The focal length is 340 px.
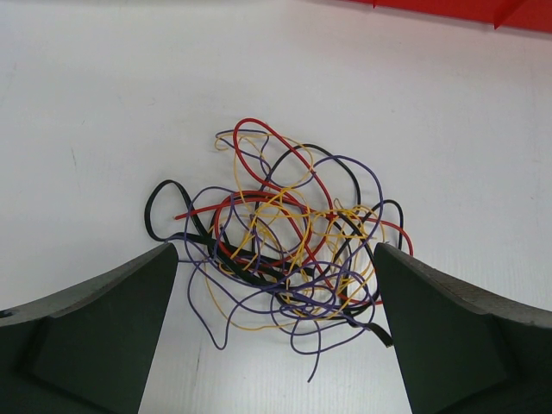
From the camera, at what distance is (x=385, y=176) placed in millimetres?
340

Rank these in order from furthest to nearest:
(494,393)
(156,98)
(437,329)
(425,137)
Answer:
1. (425,137)
2. (156,98)
3. (437,329)
4. (494,393)

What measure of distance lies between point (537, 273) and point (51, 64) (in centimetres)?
52.5

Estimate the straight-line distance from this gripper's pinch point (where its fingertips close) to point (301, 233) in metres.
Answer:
0.172

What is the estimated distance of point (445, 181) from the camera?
1.138 ft

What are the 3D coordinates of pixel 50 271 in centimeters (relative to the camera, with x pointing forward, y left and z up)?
(28.9, 19.6, -5.1)

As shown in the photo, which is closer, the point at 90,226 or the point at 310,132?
the point at 90,226

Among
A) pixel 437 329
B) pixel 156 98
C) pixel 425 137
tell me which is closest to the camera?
pixel 437 329

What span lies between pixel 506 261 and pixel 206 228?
0.989 ft

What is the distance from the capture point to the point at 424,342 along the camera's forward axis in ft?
0.328

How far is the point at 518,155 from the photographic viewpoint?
363mm

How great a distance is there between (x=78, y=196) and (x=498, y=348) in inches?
12.91

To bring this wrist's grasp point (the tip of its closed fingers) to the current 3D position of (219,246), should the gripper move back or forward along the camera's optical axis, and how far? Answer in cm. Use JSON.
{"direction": "forward", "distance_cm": 14.4}

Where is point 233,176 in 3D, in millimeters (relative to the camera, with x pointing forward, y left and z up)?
(321, 42, 34)

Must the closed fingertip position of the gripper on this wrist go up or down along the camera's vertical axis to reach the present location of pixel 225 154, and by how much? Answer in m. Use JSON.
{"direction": "up", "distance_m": 0.072}

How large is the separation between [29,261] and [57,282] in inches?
1.18

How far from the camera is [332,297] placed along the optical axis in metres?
0.307

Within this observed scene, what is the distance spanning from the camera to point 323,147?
0.338m

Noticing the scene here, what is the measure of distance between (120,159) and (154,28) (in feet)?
0.461

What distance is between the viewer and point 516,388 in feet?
0.209

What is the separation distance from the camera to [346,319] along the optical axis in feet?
1.013

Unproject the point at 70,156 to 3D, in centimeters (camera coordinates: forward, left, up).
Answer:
(30.8, 19.1, 5.1)

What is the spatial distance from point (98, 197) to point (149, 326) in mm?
225

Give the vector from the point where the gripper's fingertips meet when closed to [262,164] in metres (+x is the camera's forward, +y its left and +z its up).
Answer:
(0.176, 0.013, 0.063)

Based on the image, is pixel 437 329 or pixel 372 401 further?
pixel 372 401

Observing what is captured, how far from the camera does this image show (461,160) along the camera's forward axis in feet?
1.159

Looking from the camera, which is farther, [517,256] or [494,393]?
[517,256]
